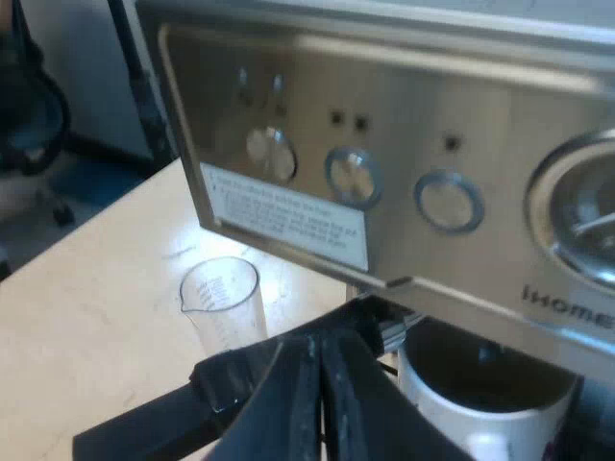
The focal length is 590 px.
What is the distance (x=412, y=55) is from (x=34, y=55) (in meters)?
1.416

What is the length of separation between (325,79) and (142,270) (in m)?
0.454

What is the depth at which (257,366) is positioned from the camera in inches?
8.62

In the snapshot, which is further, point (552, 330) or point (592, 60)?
point (552, 330)

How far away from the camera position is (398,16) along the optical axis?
0.142m

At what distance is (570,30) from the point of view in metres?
0.125

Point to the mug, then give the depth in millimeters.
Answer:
(480,414), 251 millimeters

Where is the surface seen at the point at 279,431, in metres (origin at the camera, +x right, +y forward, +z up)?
(-0.005, 0.078, -0.025)

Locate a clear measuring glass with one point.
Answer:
[222, 303]

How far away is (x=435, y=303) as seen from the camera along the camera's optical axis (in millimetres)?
189

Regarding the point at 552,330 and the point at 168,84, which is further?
the point at 168,84

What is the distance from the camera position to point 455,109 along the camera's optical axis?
14.5cm

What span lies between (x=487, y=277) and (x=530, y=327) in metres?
0.020

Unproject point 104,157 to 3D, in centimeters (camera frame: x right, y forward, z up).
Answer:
(-80.5, 224.7, 31.7)

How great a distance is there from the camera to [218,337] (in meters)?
0.386

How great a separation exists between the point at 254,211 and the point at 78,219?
1940mm

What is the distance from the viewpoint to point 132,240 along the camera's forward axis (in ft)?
2.019

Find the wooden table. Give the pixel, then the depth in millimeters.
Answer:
[86,317], 534 millimeters

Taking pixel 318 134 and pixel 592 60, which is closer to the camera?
pixel 592 60

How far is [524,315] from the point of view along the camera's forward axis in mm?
172
